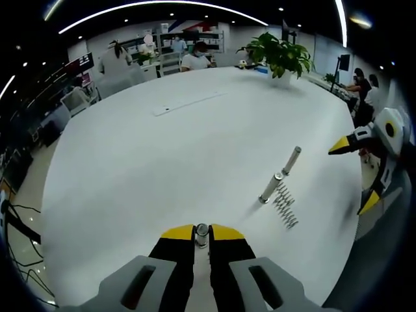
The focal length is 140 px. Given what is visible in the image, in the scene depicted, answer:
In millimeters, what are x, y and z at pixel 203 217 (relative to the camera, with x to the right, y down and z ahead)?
(-2, 75, 175)

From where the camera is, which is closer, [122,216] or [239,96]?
[122,216]

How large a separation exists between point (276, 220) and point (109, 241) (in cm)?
24.4

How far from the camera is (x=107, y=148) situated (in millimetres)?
285

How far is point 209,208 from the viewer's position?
0.184 meters

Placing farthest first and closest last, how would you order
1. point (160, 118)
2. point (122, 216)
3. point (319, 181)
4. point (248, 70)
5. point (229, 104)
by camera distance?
1. point (248, 70)
2. point (229, 104)
3. point (160, 118)
4. point (319, 181)
5. point (122, 216)

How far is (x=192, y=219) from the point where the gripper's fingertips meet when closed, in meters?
0.064

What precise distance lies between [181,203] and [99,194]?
165 mm

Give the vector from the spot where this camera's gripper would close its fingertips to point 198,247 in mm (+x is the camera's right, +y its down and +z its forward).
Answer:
(-11, 48, 30)

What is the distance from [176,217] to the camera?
17.5 cm

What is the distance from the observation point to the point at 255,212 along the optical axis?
0.175m

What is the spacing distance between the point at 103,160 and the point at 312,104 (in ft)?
2.779

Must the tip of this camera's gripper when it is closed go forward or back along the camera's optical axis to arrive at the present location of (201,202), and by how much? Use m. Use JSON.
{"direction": "forward", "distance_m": 0.075}

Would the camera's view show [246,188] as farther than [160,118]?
No

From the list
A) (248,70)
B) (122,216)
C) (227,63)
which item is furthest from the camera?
(227,63)

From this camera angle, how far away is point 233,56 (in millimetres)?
1139

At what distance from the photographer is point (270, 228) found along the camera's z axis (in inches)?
6.19

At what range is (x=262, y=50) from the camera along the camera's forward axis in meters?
0.498

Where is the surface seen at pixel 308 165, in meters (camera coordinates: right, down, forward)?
(0.216, 0.008, 0.229)

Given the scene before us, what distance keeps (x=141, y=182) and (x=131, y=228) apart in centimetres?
8.1

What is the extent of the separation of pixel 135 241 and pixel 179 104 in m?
0.404

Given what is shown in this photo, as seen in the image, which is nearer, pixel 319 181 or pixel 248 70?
pixel 319 181

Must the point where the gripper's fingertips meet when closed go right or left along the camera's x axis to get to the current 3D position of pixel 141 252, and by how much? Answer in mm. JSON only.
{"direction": "left", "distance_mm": 87}

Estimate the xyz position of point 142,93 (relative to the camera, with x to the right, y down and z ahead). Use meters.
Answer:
(-0.304, -0.331, 0.564)

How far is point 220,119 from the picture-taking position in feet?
1.138

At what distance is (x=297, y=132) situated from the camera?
0.309 m

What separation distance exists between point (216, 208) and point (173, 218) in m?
0.060
